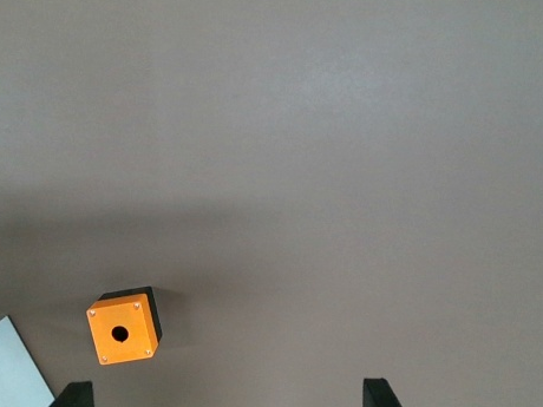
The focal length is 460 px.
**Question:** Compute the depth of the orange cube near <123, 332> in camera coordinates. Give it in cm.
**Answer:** About 58.7cm.

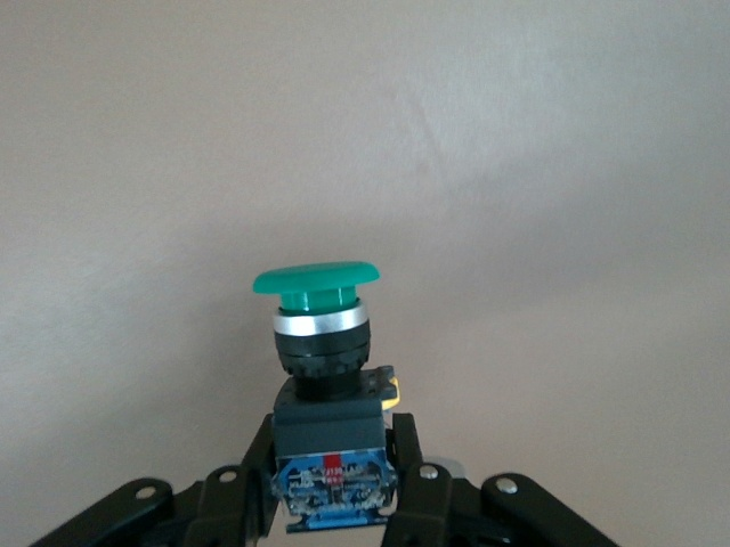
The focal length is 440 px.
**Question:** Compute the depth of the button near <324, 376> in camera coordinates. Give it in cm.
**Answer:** About 12.6cm.

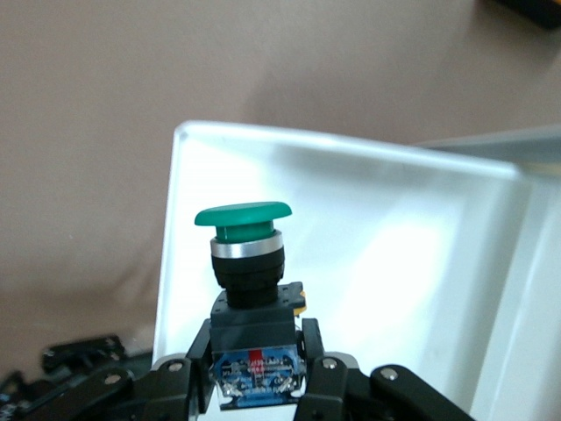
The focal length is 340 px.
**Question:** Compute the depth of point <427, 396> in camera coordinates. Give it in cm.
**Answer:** About 9.7cm.

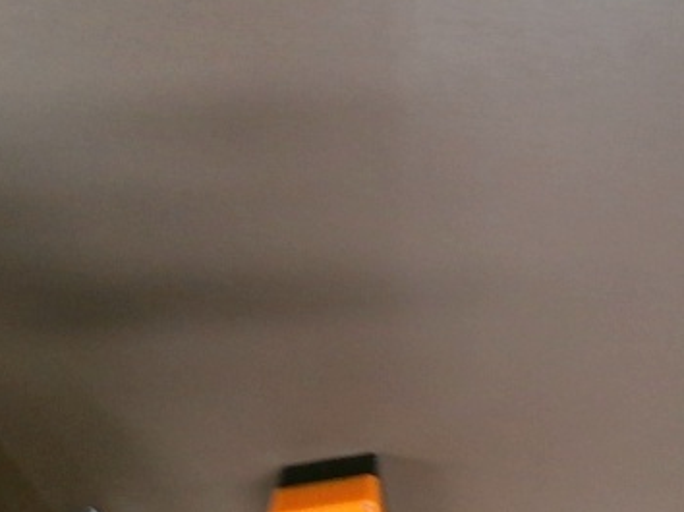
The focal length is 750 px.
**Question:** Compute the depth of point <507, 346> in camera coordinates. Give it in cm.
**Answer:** About 51.5cm.

